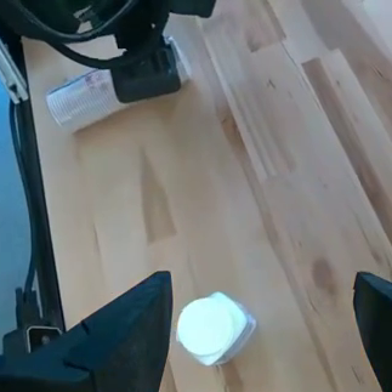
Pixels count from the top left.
Operator: Report fingertip-to-bottle at (215, 328) range.
Robot: 17.9 cm
